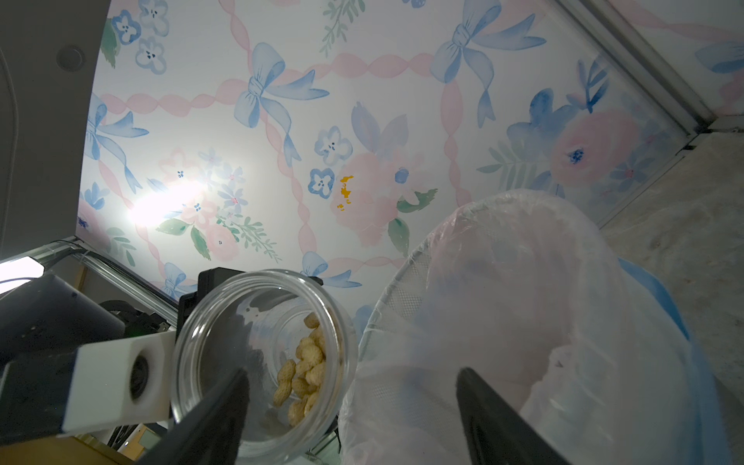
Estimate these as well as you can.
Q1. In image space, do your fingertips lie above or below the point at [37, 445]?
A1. Above.

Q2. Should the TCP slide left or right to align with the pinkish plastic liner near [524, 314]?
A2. Right.

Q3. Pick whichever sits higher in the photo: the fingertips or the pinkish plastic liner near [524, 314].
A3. The pinkish plastic liner near [524, 314].

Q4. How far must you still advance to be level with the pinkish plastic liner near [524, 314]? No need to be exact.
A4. 7 inches.

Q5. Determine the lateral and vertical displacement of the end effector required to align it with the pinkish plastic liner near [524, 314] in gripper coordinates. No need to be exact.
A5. Right 8 inches, then down 5 inches.

